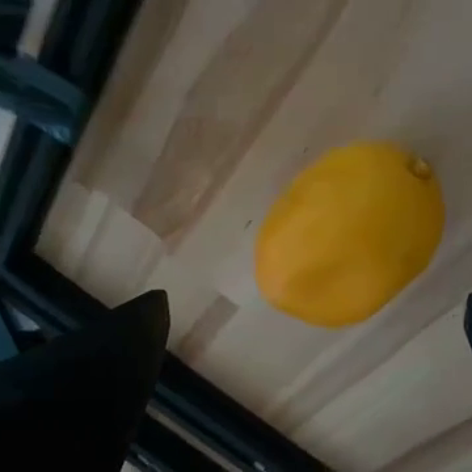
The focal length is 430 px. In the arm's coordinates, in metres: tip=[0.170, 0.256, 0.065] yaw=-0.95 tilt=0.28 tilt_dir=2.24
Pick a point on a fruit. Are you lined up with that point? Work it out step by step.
Fruit: at (350, 235)
Going straight down, the gripper lands at: (341, 275)
Error right in the picture ≈ 0.002 m
Error up in the picture ≈ 0.013 m
Picture right, in the arm's axes = (cos(yaw), sin(yaw)) = (cos(-0.95), sin(-0.95)) = (0.582, -0.813)
Picture up, in the arm's axes = (-sin(yaw), cos(yaw)) = (0.813, 0.582)
Move = error right × picture right + error up × picture up = 0.002 × (0.582, -0.813) + 0.013 × (0.813, 0.582) = (0.012, 0.006) m
Target = tip + move = (0.170, 0.256) + (0.012, 0.006) = (0.182, 0.262) m
Distance to move = √(0.012² + 0.006²) = 0.013 m
Lined up (within 0.02 m)? 0.013 < 0.02, so yes
